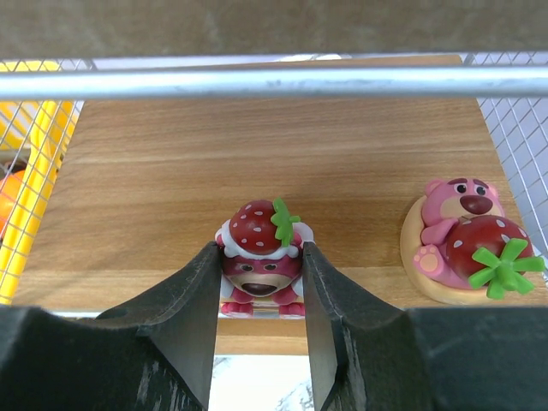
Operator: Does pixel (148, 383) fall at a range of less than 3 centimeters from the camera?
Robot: No.
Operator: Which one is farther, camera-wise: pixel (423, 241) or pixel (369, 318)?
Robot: Pixel (423, 241).
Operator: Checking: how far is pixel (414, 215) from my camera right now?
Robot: Approx. 17.6 centimeters.
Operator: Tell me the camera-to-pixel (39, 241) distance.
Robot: Approx. 20.1 centimeters.
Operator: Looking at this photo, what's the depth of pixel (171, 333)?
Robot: Approx. 7.5 centimeters.
